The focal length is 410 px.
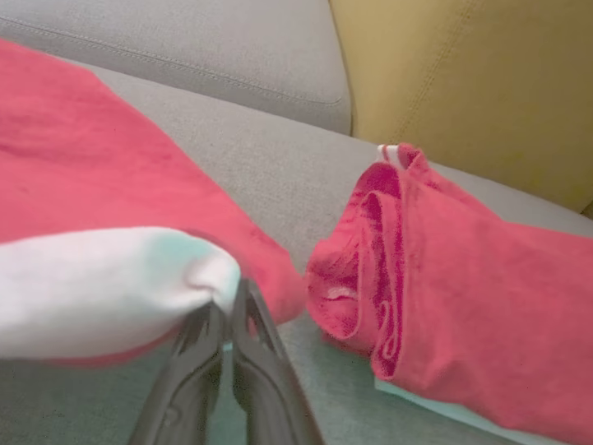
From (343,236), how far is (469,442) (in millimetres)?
109

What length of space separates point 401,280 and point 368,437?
68 millimetres

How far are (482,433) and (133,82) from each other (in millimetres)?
361

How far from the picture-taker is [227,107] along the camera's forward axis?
0.374 metres

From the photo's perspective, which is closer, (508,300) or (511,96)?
(508,300)

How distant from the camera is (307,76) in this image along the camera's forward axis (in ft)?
2.021

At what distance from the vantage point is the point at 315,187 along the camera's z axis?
0.974ft

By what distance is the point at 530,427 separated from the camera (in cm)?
18.4

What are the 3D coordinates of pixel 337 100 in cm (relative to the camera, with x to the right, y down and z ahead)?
(5.6, -17.4, 62.0)

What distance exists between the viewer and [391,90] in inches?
22.44

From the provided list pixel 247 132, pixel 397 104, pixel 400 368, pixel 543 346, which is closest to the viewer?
pixel 400 368

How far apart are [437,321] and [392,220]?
0.051 meters

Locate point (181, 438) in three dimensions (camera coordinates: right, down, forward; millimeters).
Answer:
(-18, 35, 60)

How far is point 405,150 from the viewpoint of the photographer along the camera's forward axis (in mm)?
289

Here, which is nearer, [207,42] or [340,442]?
[340,442]

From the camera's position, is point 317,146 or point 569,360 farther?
point 317,146

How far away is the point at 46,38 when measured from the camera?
503mm

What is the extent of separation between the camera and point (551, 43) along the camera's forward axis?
18.59 inches

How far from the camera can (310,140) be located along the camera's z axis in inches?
14.57

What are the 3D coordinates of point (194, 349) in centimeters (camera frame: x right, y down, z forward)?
(-2.0, 2.5, 7.6)

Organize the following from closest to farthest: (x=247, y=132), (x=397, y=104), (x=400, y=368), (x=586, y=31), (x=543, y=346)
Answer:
(x=400, y=368) → (x=543, y=346) → (x=247, y=132) → (x=586, y=31) → (x=397, y=104)

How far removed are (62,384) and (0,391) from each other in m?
0.022
